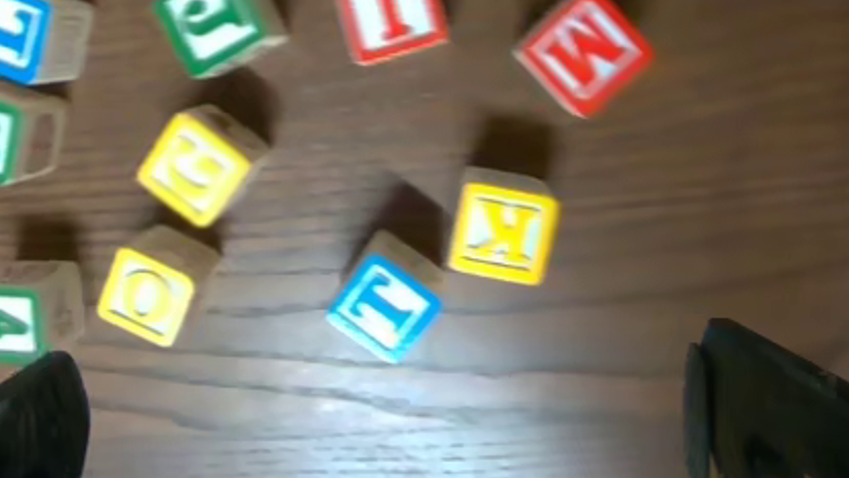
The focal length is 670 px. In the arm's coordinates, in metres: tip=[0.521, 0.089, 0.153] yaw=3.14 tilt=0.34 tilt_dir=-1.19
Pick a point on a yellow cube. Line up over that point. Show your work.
Yellow cube: at (507, 218)
Going straight down, the gripper lands at: (428, 197)
Error right in the image ≈ 0.027 m
Error up in the image ≈ -0.001 m
Image right, in the arm's axes = (cos(yaw), sin(yaw)) = (cos(3.14), sin(3.14)) = (-1.000, 0.002)
Image up, in the arm's axes = (-sin(yaw), cos(yaw)) = (-0.002, -1.000)
Move = error right × image right + error up × image up = 0.027 × (-1.000, 0.002) + (-0.001) × (-0.002, -1.000) = (-0.027, 0.001) m
Target = tip + move = (0.521, 0.089) + (-0.027, 0.001) = (0.494, 0.090) m
Distance to move = √((-0.027)² + 0.001²) = 0.027 m
Already lined up (within 0.02 m)? 0.027 ≥ 0.02, so no
